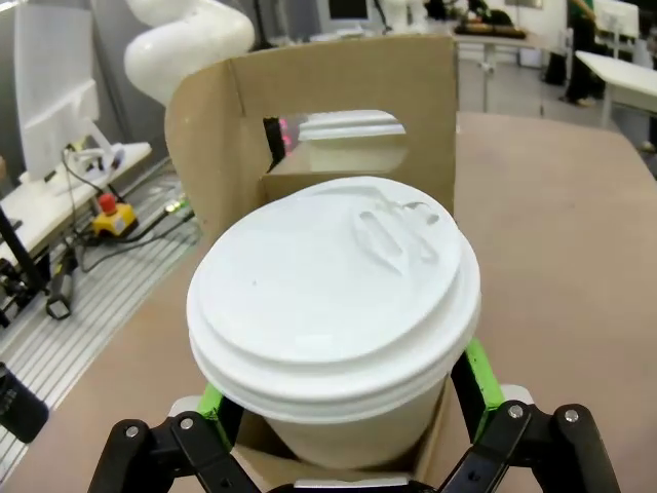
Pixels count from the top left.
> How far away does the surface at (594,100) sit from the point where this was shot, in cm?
Maybe 292.0 cm.
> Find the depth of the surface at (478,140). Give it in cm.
Approximately 55.3 cm.
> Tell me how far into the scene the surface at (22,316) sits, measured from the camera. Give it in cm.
About 58.9 cm from the camera.
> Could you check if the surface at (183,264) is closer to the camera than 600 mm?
Yes.
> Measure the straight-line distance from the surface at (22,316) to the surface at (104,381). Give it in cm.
About 53.7 cm apart.
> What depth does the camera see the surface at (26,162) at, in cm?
Looks like 54.3 cm.
